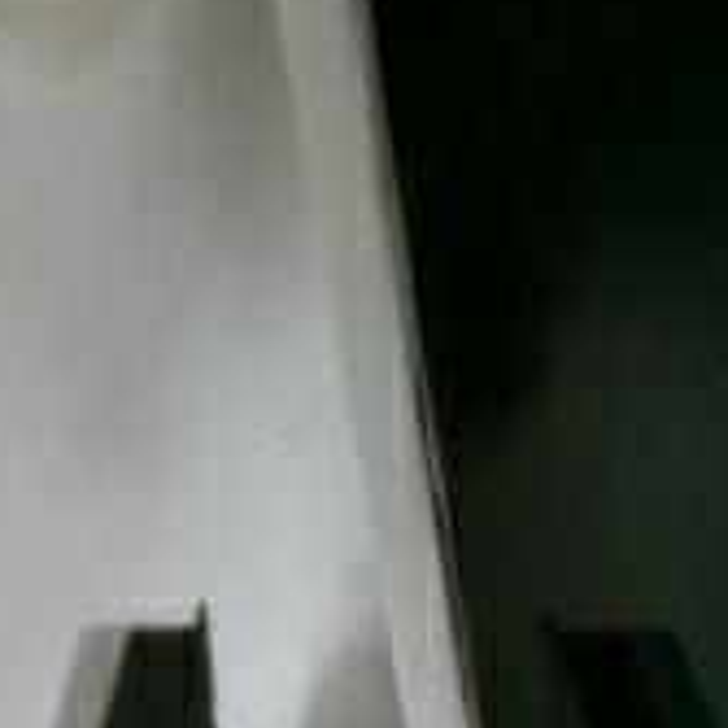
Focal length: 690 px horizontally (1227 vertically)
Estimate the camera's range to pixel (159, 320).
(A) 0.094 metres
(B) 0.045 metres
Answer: (A) 0.094 metres
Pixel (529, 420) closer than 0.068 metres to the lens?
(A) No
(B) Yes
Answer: (A) No
